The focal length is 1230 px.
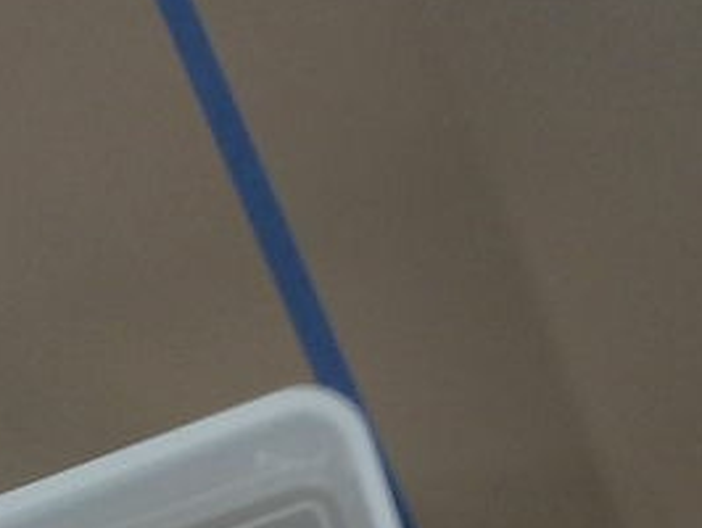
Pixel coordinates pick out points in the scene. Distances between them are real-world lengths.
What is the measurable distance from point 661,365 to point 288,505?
11.7 cm

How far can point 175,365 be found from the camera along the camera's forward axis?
1.196 ft

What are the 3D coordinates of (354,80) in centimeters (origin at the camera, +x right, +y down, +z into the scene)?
(0.1, -5.6, 38.5)

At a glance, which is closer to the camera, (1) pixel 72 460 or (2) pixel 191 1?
(1) pixel 72 460

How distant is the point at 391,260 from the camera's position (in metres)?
0.37

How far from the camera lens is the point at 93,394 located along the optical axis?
363 mm

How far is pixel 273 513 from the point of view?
13.87 inches

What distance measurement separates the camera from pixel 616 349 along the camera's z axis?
36.3 cm

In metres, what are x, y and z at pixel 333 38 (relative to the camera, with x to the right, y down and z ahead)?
(-0.005, -0.070, 0.389)

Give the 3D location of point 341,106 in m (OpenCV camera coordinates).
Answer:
(-0.003, -0.048, 0.383)

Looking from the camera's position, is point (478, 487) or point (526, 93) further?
point (526, 93)

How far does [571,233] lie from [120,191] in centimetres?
13.8

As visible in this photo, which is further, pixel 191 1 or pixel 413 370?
pixel 191 1

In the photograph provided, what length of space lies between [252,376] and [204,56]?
0.333 feet

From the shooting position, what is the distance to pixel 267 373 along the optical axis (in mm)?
363

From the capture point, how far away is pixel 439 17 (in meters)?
0.39

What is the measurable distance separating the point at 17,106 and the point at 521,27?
0.16m

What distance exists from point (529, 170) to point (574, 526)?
10.8 centimetres

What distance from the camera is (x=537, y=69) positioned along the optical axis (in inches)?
15.15

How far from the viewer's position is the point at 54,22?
39.2 centimetres

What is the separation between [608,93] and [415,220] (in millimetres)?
71
